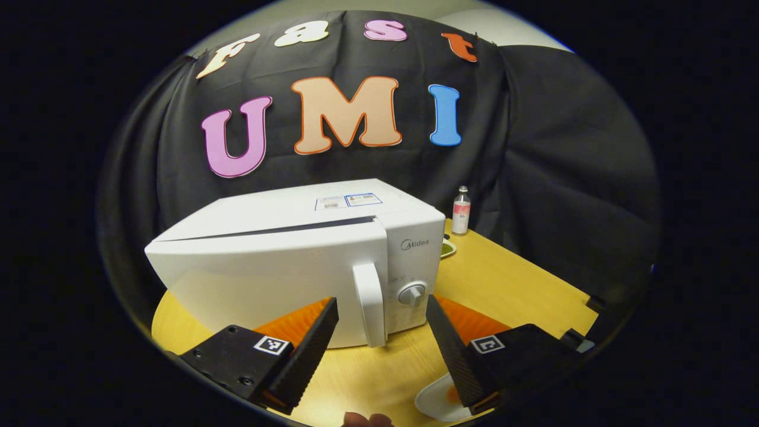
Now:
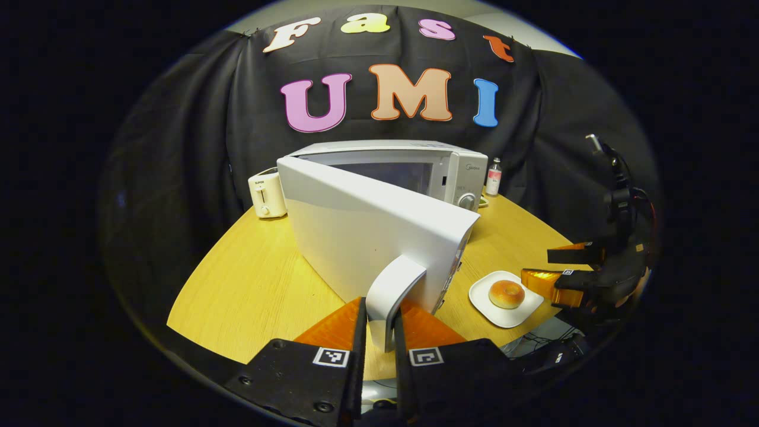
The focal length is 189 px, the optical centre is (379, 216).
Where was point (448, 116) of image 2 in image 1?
[397, 138]
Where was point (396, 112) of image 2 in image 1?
[327, 142]
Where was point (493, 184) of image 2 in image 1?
[460, 220]
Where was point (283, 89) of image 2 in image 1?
[204, 123]
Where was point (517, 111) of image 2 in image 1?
[484, 120]
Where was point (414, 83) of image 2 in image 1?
[349, 98]
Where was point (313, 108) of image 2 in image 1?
[233, 145]
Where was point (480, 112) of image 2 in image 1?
[438, 128]
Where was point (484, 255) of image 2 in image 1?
hidden
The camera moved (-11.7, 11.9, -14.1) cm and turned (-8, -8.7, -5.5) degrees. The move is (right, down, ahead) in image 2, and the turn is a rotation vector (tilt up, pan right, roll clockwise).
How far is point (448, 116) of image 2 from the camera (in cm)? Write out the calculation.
In image 1: (397, 138)
Lens distortion: too large to triangulate
Depth ≈ 63.6 cm
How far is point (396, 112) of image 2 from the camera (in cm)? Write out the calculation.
In image 1: (327, 142)
Lens distortion: too large to triangulate
Depth ≈ 62.3 cm
